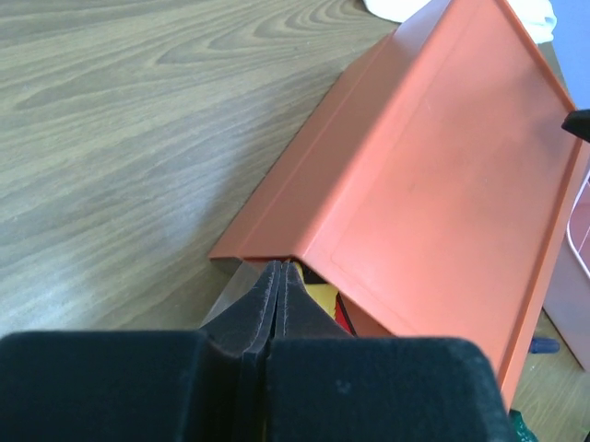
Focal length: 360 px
Find the depth of pixel column 192, row 196. No need to be exact. Write numbers in words.
Answer:
Twenty-seven centimetres.
Am I right that pixel column 264, row 339 is closer to the camera than pixel column 376, row 249, or not?
Answer:
Yes.
Is pixel column 2, row 229 at less than 10 centimetres from the camera?
Answer:
No.
